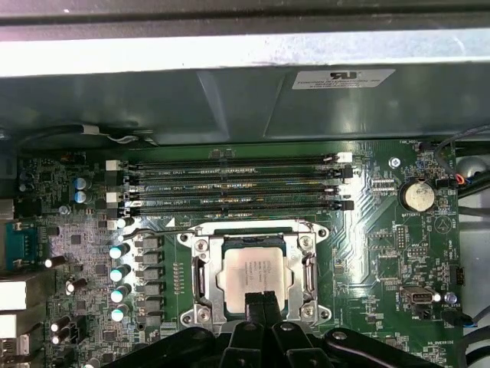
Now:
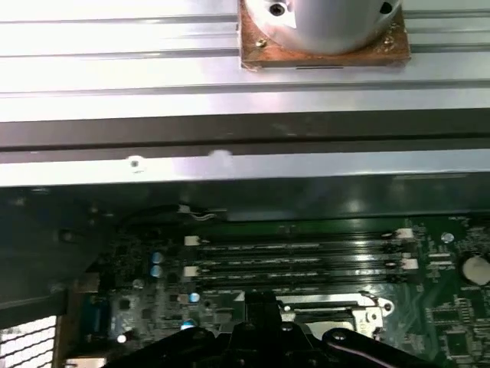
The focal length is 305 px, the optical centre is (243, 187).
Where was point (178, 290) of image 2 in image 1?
[105, 216]
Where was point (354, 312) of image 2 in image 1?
[286, 237]
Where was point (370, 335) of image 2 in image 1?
[300, 260]
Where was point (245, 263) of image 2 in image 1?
[175, 189]
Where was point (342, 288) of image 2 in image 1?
[276, 214]
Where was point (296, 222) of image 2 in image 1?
[231, 145]
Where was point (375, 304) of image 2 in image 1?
[309, 230]
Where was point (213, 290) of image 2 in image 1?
[143, 216]
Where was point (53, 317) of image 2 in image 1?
out of view
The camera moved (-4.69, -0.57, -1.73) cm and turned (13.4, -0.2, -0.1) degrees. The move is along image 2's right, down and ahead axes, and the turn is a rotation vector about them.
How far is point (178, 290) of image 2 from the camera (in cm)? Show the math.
Same point in image 1: (105, 216)
Lens distortion: small
Without the rotation = (105, 216) rotated by (-13.4, 0.2, 0.1) degrees = (99, 291)
Shift in x = 99 - 178 = -79 px
Pixels from centre = 99 - 243 = -144 px
Depth = (focal length * move right - pixels from centre * move ahead) / shift = (305 * (-4.69) - (-144) * (-1.73)) / (-79) = (-1430.45 - 249.12) / (-79) = -1679.57 / (-79) = 21.3 cm
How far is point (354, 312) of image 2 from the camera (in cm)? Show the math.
Same point in image 1: (286, 237)
Lens distortion: small
Without the rotation = (286, 237) rotated by (-13.4, 0.2, 0.1) degrees = (290, 315)
Shift in x = 290 - 354 = -64 px
Pixels from centre = 290 - 243 = 47 px
Depth = (focal length * move right - pixels from centre * move ahead) / shift = (305 * (-4.69) - 47 * (-1.73)) / (-64) = (-1430.45 - (-81.31)) / (-64) = -1349.14 / (-64) = 21.1 cm
